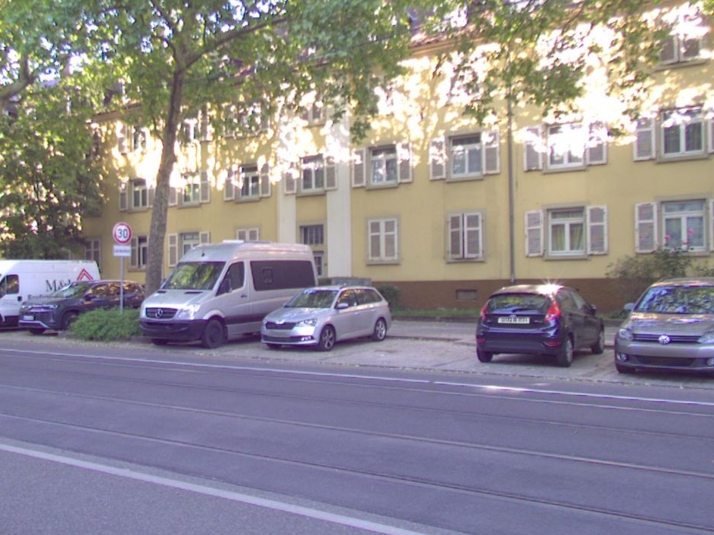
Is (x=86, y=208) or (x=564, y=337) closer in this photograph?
(x=564, y=337)

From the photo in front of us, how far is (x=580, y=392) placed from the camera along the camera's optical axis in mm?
10685

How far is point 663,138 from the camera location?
26.3 metres

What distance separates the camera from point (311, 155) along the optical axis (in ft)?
105

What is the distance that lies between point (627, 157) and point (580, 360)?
12564 mm

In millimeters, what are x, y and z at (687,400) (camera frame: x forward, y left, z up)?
(9934, -3875, -1550)

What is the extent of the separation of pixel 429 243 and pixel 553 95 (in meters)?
8.21

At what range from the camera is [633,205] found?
86.9 ft

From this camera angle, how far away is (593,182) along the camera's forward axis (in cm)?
2702

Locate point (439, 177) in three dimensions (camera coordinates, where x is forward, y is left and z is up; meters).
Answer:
(29.52, -2.98, 3.32)

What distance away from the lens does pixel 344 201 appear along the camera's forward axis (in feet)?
103

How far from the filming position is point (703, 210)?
25687mm

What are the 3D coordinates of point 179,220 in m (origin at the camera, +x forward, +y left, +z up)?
(35.78, 8.57, 2.22)

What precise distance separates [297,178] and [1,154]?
55.4ft

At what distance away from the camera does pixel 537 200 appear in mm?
27889

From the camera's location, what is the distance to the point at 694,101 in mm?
25683

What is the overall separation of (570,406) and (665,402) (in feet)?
3.81

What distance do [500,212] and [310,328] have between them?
13.3 m

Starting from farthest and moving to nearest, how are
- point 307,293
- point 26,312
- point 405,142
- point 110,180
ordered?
1. point 110,180
2. point 405,142
3. point 26,312
4. point 307,293

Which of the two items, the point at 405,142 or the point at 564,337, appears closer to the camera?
the point at 564,337

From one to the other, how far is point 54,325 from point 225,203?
47.1 ft

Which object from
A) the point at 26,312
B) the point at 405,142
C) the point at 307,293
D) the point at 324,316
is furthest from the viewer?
the point at 405,142

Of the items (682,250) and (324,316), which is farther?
(682,250)
